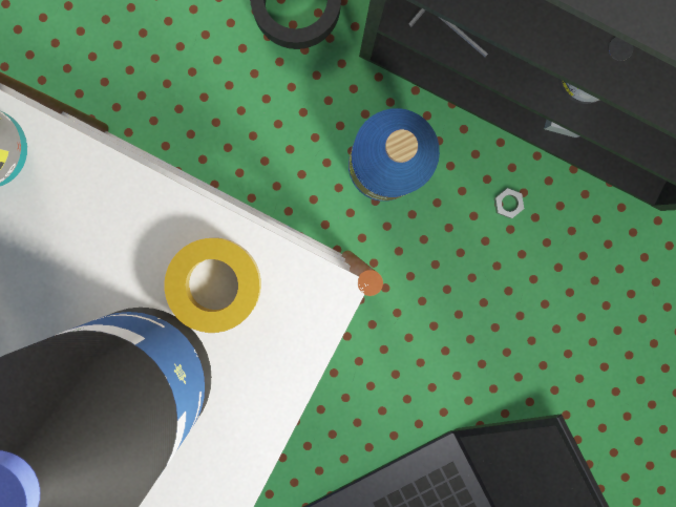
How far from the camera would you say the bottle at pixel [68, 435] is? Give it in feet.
1.3
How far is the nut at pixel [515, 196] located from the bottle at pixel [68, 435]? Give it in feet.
3.2
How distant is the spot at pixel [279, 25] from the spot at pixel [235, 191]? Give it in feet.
0.7
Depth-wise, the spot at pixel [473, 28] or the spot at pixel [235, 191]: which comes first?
spot at pixel [473, 28]
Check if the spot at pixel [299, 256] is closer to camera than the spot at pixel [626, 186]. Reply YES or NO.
YES.
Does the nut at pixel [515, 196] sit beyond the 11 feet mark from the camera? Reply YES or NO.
NO.
